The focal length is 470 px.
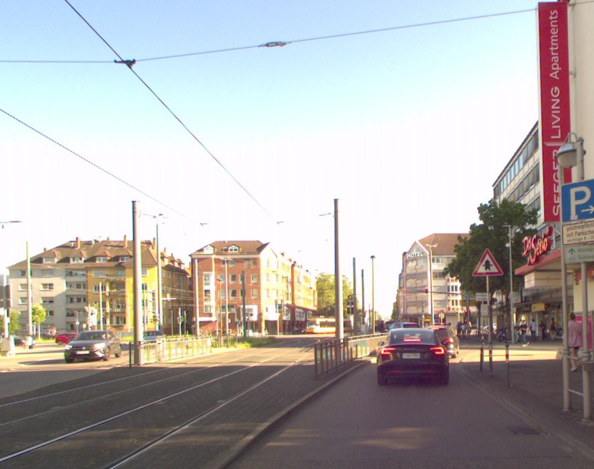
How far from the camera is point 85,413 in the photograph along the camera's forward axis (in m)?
8.61

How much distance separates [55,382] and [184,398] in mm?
7187

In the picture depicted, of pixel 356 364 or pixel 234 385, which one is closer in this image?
pixel 234 385

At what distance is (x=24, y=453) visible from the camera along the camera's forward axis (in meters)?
6.11

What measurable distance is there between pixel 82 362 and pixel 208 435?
20.3m

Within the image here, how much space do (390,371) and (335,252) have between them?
9275 mm

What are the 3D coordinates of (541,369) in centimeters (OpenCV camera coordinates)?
(727, 388, 1267)

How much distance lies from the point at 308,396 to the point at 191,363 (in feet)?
38.5

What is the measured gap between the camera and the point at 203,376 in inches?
561

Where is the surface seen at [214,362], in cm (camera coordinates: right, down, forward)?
(-335, 534, 2028)

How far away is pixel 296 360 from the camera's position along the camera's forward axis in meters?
19.4

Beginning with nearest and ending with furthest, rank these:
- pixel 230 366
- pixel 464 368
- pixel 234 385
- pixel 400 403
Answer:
1. pixel 400 403
2. pixel 234 385
3. pixel 464 368
4. pixel 230 366

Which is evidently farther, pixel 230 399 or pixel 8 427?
pixel 230 399

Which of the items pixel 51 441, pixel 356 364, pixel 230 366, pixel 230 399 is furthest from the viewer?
pixel 230 366

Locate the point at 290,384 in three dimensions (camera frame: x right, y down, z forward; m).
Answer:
(-0.16, 3.62, 11.44)

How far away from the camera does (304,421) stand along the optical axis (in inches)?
289

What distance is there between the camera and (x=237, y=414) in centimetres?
780

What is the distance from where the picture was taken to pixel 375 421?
23.0ft

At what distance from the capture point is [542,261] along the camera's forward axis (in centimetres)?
1405

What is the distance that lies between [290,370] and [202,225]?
25.0ft

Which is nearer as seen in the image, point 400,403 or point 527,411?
point 527,411

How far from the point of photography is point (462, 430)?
6108mm

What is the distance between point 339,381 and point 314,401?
3335 mm
